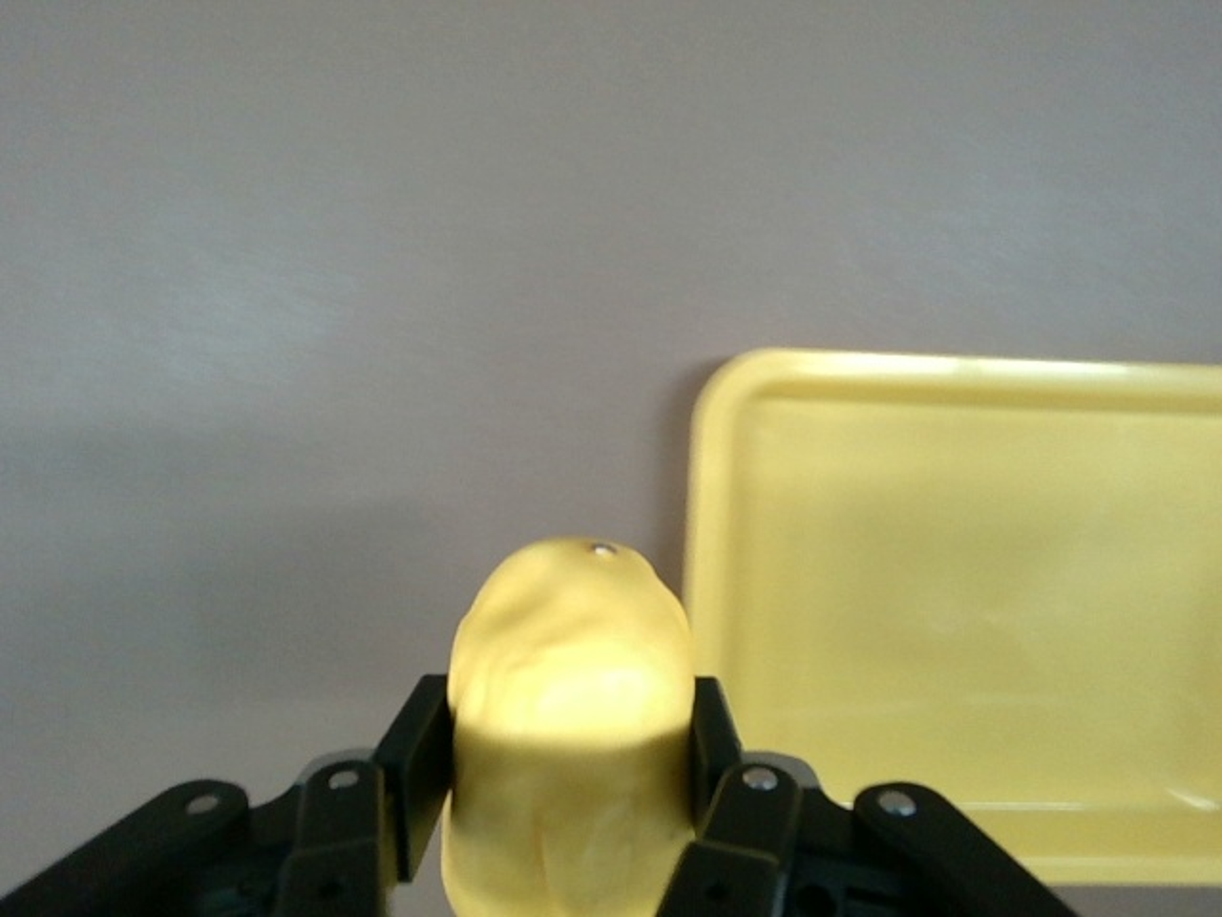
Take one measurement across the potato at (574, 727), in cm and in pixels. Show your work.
True size ≈ 4.6 cm
Endpoints: (453, 727), (688, 727)
Size in pixels = 688 - 453 = 235 px
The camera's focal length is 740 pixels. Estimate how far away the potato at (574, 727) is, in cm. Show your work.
Distance = focal length * true size / size in pixels = 740 * 4.6 / 235 = 14.5 cm
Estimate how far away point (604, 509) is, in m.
0.363
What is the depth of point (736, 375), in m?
0.330
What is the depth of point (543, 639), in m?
0.143
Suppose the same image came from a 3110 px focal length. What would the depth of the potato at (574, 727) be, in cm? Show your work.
Distance = focal length * true size / size in pixels = 3110 * 4.6 / 235 = 60.9 cm
